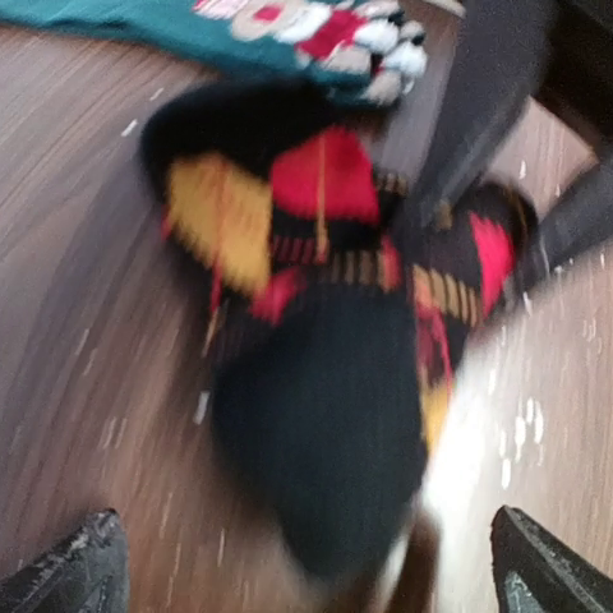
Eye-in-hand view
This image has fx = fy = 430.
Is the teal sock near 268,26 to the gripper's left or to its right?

left

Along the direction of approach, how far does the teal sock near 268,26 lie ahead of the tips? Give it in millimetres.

141

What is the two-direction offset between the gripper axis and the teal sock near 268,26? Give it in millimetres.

left 20, up 138

